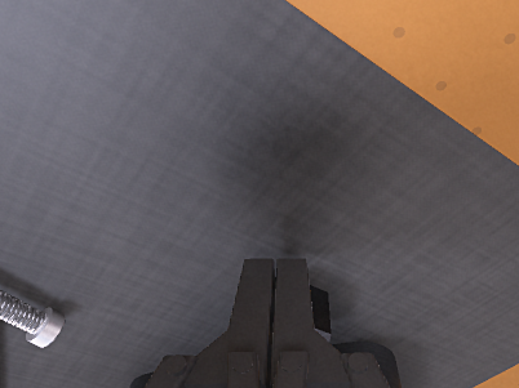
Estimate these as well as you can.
> Measure how far the point at (486, 288) is from the gripper's fingertips.
About 8.0 cm.
> how far ahead of the gripper tips is the point at (337, 200) along its axis
About 1.5 cm.
> Hey, is the hand aimed at the point at (337, 200) to within about 1.2 cm? Yes or no?
No.
